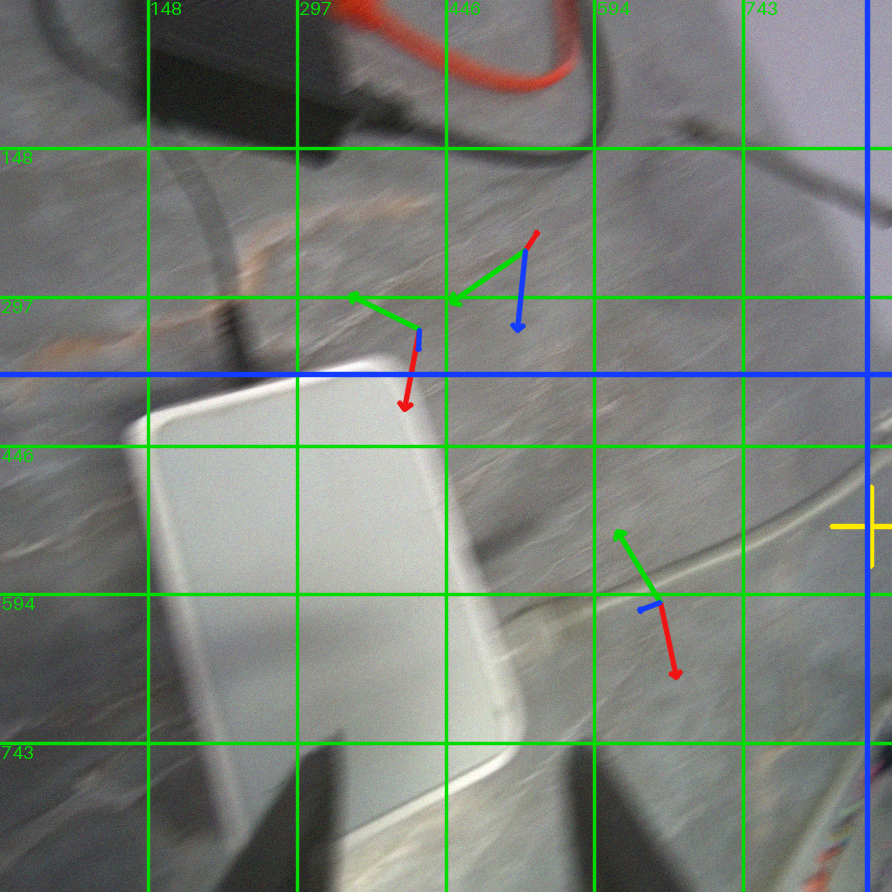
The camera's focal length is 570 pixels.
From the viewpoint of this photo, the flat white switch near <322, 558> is 14.5 cm away.
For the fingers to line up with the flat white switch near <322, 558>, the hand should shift 2.9 cm left.
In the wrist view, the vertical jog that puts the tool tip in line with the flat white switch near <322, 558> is 0.2 cm up.
